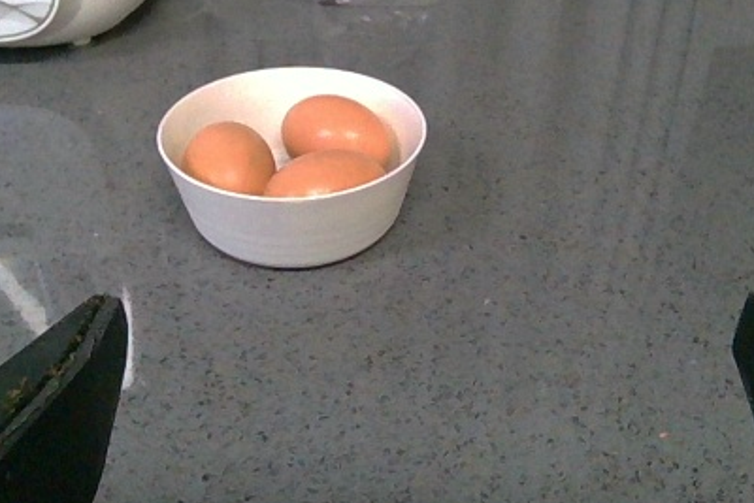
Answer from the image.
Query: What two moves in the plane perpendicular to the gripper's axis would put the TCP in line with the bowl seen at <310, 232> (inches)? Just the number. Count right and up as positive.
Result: (-1.1, -4.3)
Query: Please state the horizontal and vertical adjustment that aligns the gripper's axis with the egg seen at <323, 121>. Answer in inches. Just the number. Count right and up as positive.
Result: (-1.0, -3.8)
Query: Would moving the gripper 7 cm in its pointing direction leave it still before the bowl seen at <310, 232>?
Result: Yes.
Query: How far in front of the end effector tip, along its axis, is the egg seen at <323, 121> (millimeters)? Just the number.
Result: 236
